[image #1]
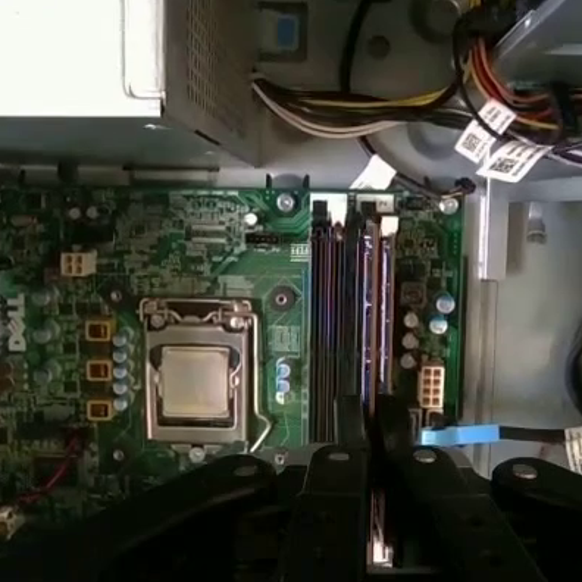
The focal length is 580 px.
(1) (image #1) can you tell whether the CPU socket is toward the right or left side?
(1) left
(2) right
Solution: 1
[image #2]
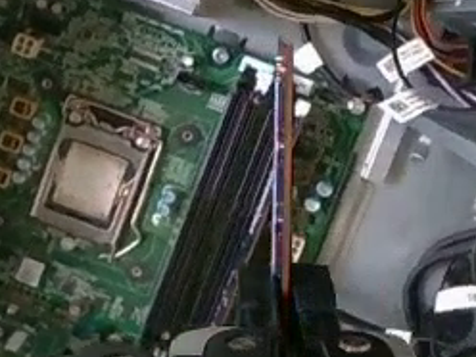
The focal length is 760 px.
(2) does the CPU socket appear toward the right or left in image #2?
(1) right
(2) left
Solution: 2
